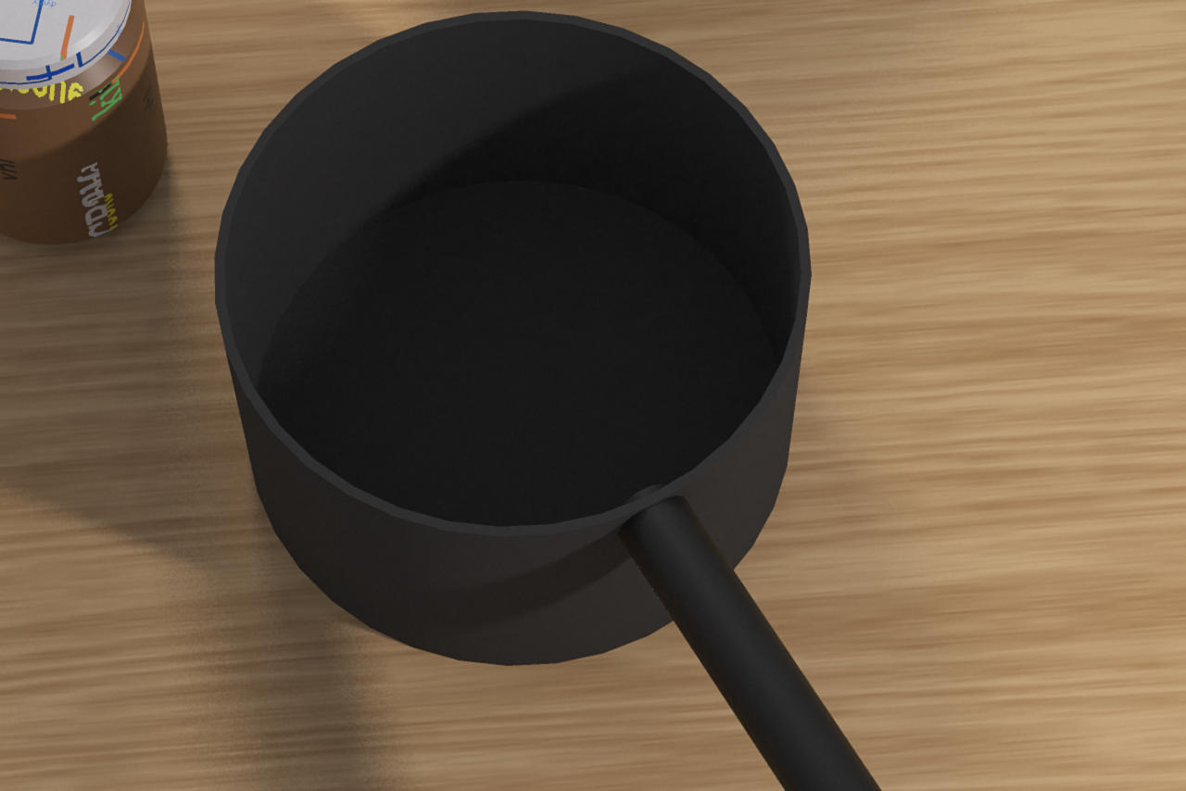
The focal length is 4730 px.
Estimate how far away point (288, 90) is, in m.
1.481
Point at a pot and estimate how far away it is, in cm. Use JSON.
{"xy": [529, 353], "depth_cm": 143.4}
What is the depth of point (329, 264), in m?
1.448
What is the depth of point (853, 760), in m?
1.258
